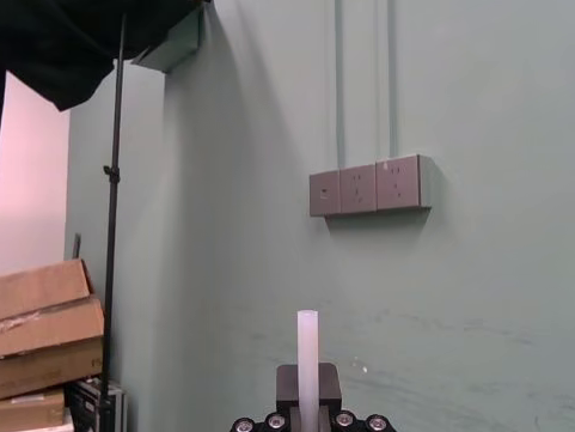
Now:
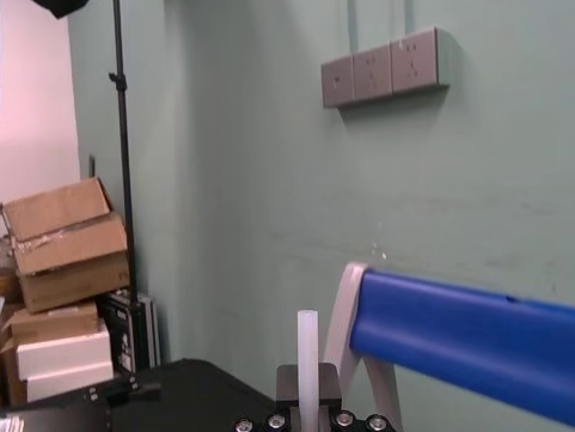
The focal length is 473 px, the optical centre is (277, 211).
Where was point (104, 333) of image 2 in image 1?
[69, 426]
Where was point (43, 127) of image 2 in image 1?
[32, 203]
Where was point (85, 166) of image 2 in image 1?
[70, 245]
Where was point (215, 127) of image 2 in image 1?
[203, 221]
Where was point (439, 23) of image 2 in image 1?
[422, 149]
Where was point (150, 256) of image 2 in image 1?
[126, 344]
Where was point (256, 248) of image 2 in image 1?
[236, 347]
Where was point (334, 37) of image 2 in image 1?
[322, 151]
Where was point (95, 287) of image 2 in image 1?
[64, 374]
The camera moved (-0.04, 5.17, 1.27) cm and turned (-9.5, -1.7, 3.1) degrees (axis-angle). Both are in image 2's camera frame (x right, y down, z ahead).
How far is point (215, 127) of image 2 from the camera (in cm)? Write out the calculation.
In image 1: (203, 221)
Lens distortion: small
Without the rotation = (203, 221) rotated by (9.5, 1.7, -3.1) degrees = (215, 146)
Disparity in y = 146 - 127 = 19 px
Pixels from centre = 146 - 211 = -65 px
Depth = (focal length × move down - pixels from centre × move ahead) / disparity = (473 × 5.17 - (-65) × 1.27) / 19 = (2445.41 - (-82.55)) / 19 = 2527.96 / 19 = 133.1 cm
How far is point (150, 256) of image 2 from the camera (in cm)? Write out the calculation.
In image 1: (126, 344)
Lens distortion: small
Without the rotation = (126, 344) rotated by (9.5, 1.7, -3.1) degrees = (151, 269)
Disparity in y = 269 - 256 = 13 px
Pixels from centre = 269 - 211 = 58 px
Depth = (focal length × move down - pixels from centre × move ahead) / disparity = (473 × 5.17 - 58 × 1.27) / 13 = (2445.41 - 73.66) / 13 = 2371.75 / 13 = 182.4 cm
